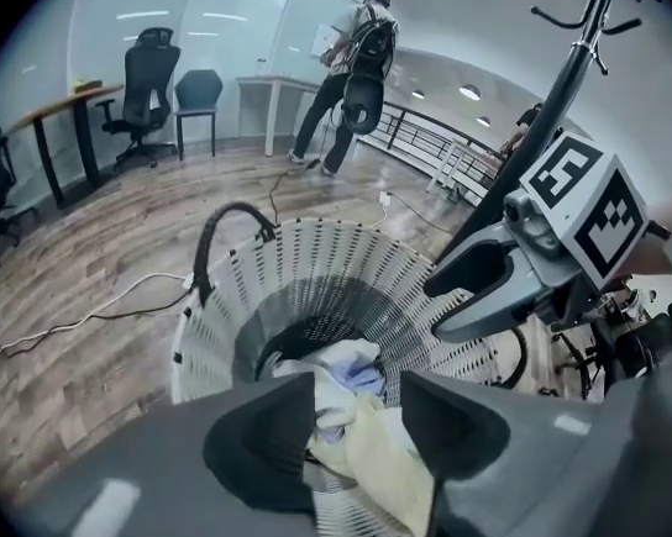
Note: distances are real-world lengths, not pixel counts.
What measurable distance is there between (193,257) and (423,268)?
822 millimetres

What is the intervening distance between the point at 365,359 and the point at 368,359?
10mm

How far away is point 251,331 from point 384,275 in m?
0.29

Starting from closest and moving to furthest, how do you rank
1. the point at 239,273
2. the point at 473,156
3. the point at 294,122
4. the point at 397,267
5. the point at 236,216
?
the point at 239,273
the point at 397,267
the point at 236,216
the point at 473,156
the point at 294,122

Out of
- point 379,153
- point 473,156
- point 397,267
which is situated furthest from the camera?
point 379,153

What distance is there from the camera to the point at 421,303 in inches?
13.89

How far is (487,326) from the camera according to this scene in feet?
0.34

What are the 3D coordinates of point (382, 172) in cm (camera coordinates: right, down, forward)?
(56.8, -123.8, 219.0)

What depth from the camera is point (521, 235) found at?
109mm

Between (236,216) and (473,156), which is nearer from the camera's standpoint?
(236,216)

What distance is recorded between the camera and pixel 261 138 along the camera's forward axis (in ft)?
6.88

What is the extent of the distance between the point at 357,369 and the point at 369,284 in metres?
0.20

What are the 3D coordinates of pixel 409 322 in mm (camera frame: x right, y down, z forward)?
(161, 120, 377)

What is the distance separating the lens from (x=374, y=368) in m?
0.39

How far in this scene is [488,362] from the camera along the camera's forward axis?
0.638ft

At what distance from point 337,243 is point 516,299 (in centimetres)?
30.6

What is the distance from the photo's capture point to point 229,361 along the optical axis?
228 millimetres

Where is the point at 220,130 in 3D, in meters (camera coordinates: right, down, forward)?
(-1.401, -1.657, 1.792)

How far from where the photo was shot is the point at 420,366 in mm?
327

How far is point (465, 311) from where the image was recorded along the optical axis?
0.12m

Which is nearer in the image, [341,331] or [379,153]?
[341,331]

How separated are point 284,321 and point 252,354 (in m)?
0.11

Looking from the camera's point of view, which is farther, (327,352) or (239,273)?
(327,352)
